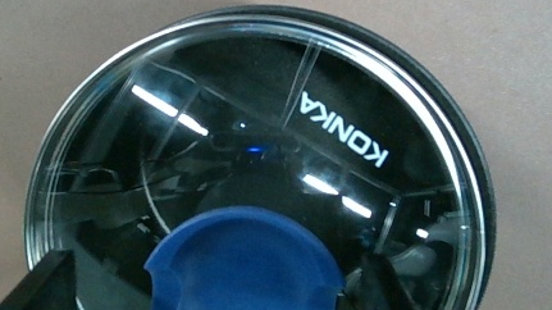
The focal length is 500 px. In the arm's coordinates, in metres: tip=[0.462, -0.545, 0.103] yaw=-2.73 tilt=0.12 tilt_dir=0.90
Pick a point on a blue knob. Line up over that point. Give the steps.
Blue knob: at (246, 301)
Going straight down, the gripper lands at: (218, 282)
Offset right in the image ≈ 0.013 m
Offset up in the image ≈ 0.007 m, after correcting for the viewing angle (in raw pixels, the point is below the landing spot)
Image right, in the arm's axes = (cos(yaw), sin(yaw)) = (cos(-2.73), sin(-2.73)) = (-0.916, -0.400)
Image up, in the arm's axes = (-sin(yaw), cos(yaw)) = (0.400, -0.916)
Move = offset right × image right + offset up × image up = 0.013 × (-0.916, -0.400) + 0.007 × (0.400, -0.916) = (-0.009, -0.012) m
Goal = tip + move = (0.462, -0.545) + (-0.009, -0.012) = (0.453, -0.557) m
Distance to move = √((-0.009)² + (-0.012)²) = 0.015 m
Lined up before the move (within 0.02 m)? 0.015 < 0.02, so yes
